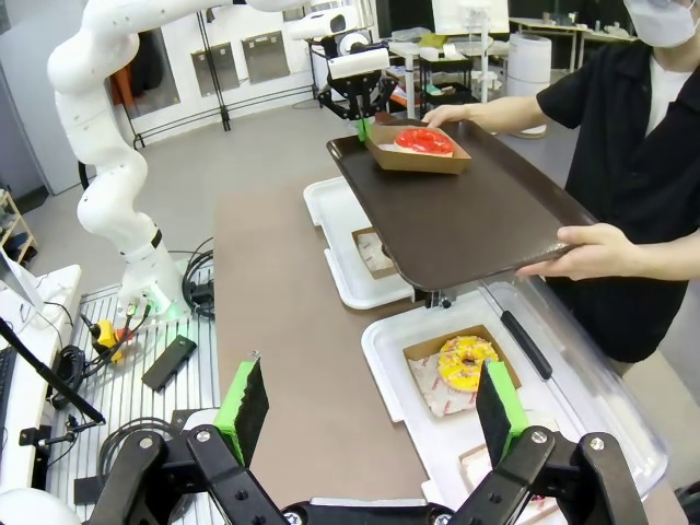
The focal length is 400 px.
[request] With the dark serving tray at 480,208 as zero, what's the depth of the surface at 243,48?
[1] 35.4 inches
[2] 53.6 inches
[3] 81.3 inches
[4] 123.3 inches
[reply] [4]
[request] Along the viewing direction, how far away is the surface at 648,58?
[1] 7.9 inches
[2] 16.1 inches
[reply] [2]
[request] How far away does the yellow donut at 465,363 sit from the point where this was shot?
[1] 22.7 inches
[2] 14.0 inches
[3] 36.8 inches
[4] 59.7 inches
[reply] [1]
[request] depth from camera for the surface at 486,166
[1] 43.7 inches
[2] 13.3 inches
[3] 24.1 inches
[4] 7.3 inches
[reply] [3]
[request] At what distance from the camera does the surface at 80,305 appear?
[1] 40.1 inches
[2] 66.7 inches
[3] 111.2 inches
[4] 24.0 inches
[reply] [1]
[request] Of the surface at 298,317 and the surface at 195,138, which one is farther from the camera?
[1] the surface at 195,138
[2] the surface at 298,317
[reply] [1]
[request] How far into the scene is the surface at 327,136, counting from the camera?
[1] 69.9 inches
[2] 248.5 inches
[3] 37.1 inches
[4] 131.8 inches
[reply] [4]
